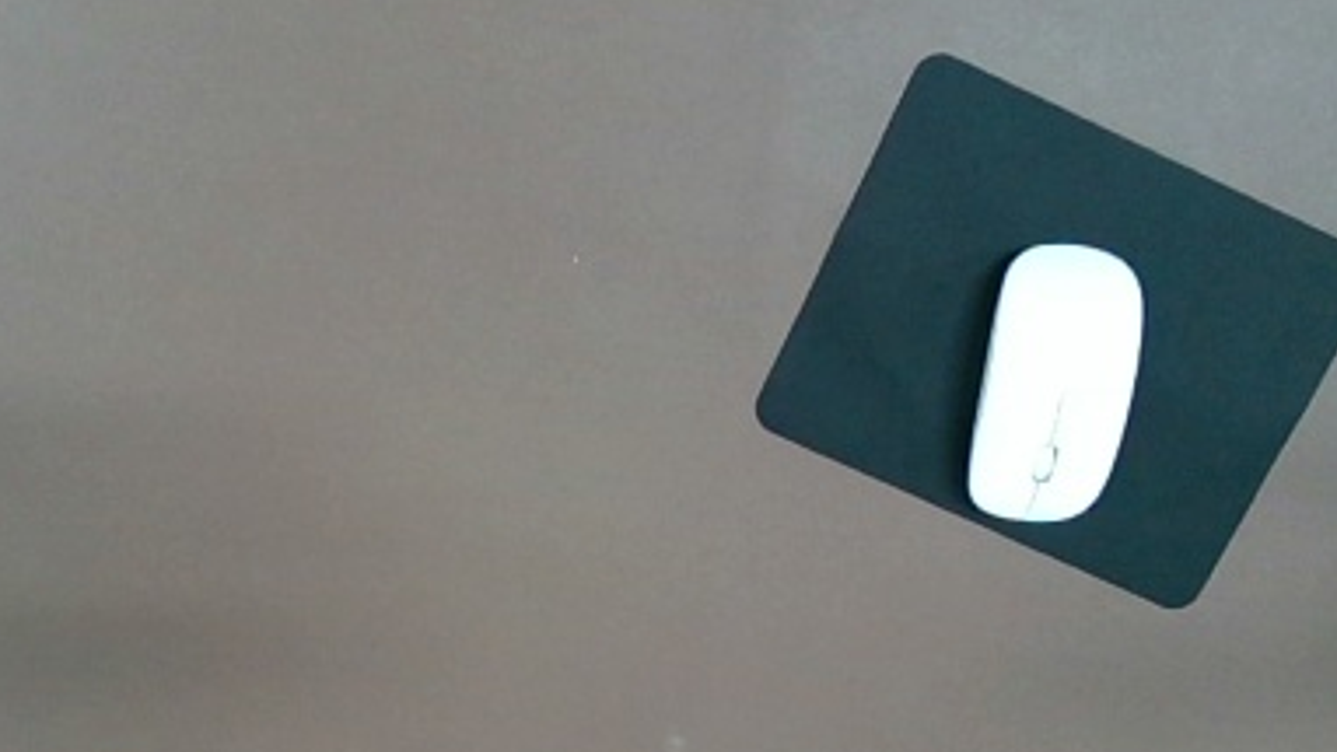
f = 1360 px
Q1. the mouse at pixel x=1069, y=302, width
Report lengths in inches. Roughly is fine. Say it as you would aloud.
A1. two inches

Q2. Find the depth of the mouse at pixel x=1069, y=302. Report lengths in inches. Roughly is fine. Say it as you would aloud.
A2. twenty-one inches

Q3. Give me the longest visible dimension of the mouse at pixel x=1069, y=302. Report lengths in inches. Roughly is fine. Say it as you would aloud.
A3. four inches

